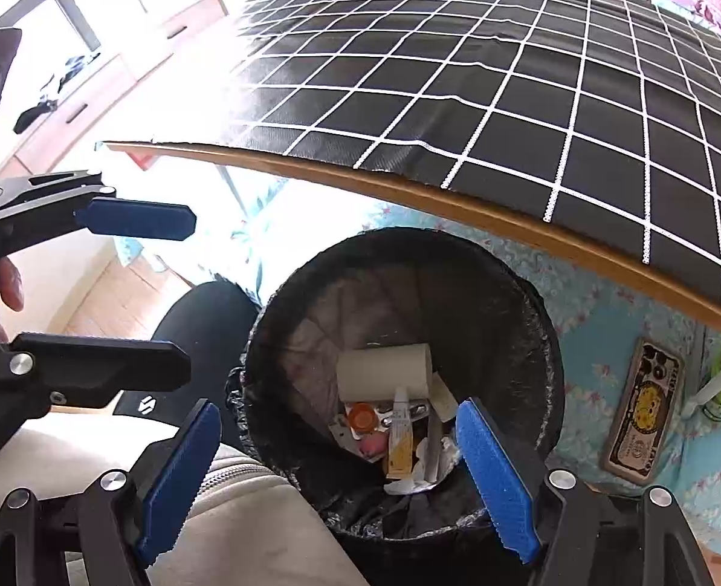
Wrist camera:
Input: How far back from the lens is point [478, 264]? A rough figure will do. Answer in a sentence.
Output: Along the camera's viewing axis, point [478, 264] is 10 inches out.
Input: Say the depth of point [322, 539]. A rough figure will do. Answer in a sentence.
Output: Along the camera's viewing axis, point [322, 539] is 6 inches out.
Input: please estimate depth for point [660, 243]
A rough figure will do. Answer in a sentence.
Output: The distance from the camera to point [660, 243] comes out to 5 inches.
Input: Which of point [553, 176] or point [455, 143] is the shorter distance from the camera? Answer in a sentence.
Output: Out of point [553, 176] and point [455, 143], closest to the camera is point [553, 176].
